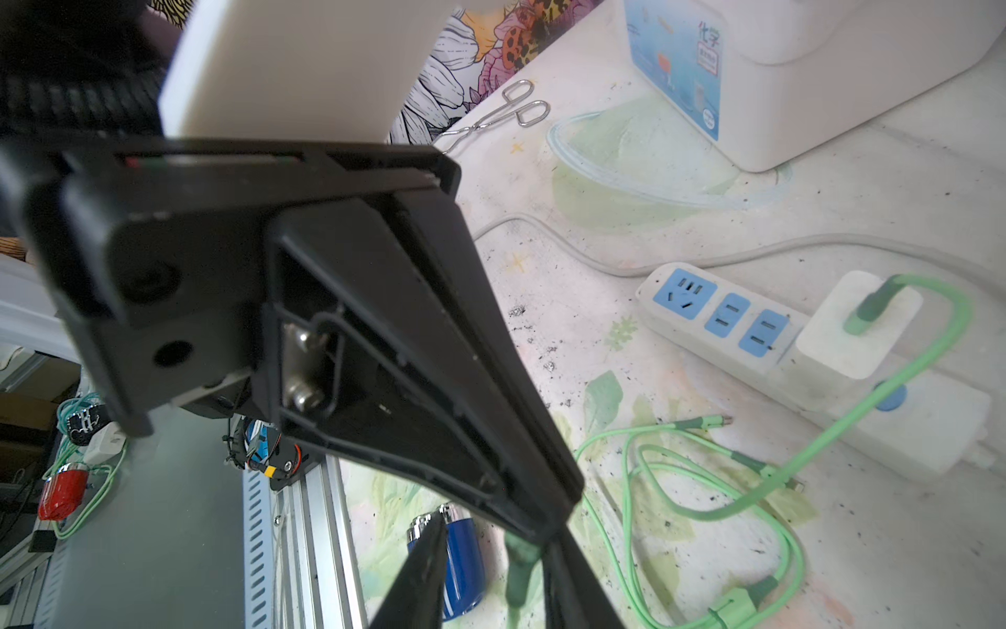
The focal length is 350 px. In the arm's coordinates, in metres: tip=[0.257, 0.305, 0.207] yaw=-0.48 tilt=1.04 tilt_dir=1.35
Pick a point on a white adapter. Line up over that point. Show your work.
White adapter: at (855, 332)
Where the gripper would land: (496, 530)
Error right in the picture ≈ 0.146 m
Error up in the picture ≈ 0.084 m
Picture right, in the arm's axes = (cos(yaw), sin(yaw)) = (cos(-0.48), sin(-0.48)) = (0.887, -0.462)
Picture up, in the arm's axes = (-sin(yaw), cos(yaw)) = (0.462, 0.887)
Move = error right × picture right + error up × picture up = 0.146 × (0.887, -0.462) + 0.084 × (0.462, 0.887) = (0.168, 0.007) m
New position = tip + move = (0.257, 0.305) + (0.168, 0.007) = (0.425, 0.312) m
Length of the move = √(0.168² + 0.007²) = 0.168 m
Lined up already (within 0.02 m)? 0.168 ≥ 0.02, so no
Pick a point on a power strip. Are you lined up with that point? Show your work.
Power strip: at (725, 326)
Where the gripper would land: (496, 530)
Error right in the picture ≈ 0.107 m
Error up in the picture ≈ 0.127 m
Picture right, in the arm's axes = (cos(yaw), sin(yaw)) = (cos(-0.48), sin(-0.48)) = (0.887, -0.462)
Picture up, in the arm's axes = (-sin(yaw), cos(yaw)) = (0.462, 0.887)
Move = error right × picture right + error up × picture up = 0.107 × (0.887, -0.462) + 0.127 × (0.462, 0.887) = (0.154, 0.063) m
New position = tip + move = (0.257, 0.305) + (0.154, 0.063) = (0.411, 0.368) m
Length of the move = √(0.154² + 0.063²) = 0.166 m
Lined up (within 0.02 m)? 0.166 ≥ 0.02, so no
